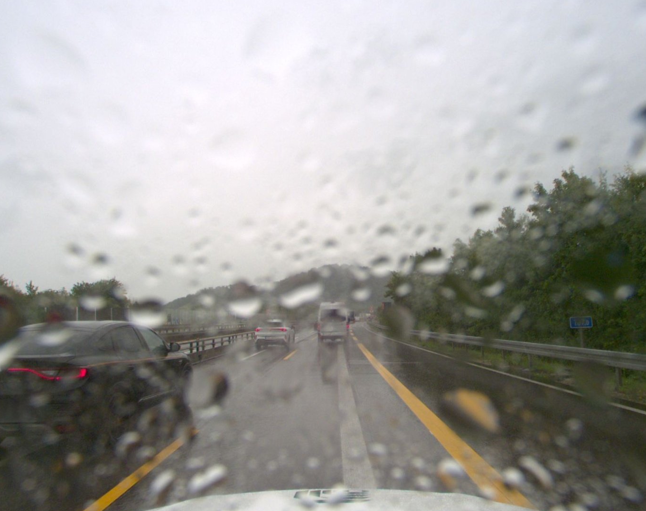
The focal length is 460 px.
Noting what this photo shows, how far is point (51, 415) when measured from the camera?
14.3 feet

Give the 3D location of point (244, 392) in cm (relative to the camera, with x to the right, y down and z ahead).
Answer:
(-170, 294, 971)

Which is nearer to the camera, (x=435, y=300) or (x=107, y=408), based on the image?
(x=107, y=408)

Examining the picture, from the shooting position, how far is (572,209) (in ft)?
59.5

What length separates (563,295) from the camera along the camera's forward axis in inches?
709

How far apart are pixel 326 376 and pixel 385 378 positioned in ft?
53.6

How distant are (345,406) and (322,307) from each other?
2055cm

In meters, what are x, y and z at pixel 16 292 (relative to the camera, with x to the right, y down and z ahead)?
(-41.07, 5.19, 61.92)

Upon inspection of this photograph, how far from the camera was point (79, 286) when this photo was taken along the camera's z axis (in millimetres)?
76928

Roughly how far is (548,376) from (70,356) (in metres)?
10.9

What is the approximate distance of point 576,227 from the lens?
1779 centimetres

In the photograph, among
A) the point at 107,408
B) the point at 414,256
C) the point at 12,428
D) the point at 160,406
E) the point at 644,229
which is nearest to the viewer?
the point at 12,428

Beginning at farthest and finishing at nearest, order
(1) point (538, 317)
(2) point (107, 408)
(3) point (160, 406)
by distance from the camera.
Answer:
(1) point (538, 317), (3) point (160, 406), (2) point (107, 408)

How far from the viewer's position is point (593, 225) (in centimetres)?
1683

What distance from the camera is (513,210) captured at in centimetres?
2398

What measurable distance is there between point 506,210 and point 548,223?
479 centimetres

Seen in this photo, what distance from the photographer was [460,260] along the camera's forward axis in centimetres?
3287

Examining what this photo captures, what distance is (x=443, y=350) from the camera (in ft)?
70.3

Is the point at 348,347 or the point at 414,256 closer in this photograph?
the point at 348,347

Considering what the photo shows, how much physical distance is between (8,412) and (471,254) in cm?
3107

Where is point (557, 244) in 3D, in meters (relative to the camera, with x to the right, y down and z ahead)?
(9.63, -0.36, 19.05)

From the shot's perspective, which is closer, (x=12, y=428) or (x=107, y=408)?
(x=12, y=428)

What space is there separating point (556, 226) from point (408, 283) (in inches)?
1586
